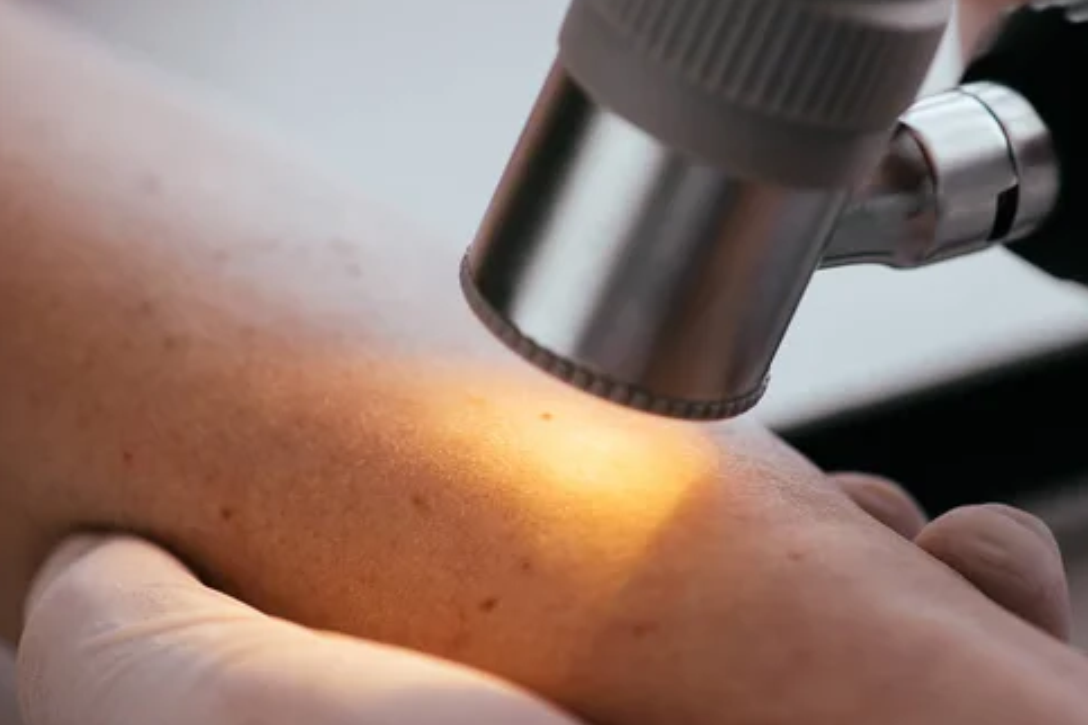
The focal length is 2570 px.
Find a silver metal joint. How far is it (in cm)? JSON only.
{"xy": [951, 183], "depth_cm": 26.2}
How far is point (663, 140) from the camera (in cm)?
21.3
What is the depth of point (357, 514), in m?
0.278
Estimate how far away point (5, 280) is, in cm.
29.7
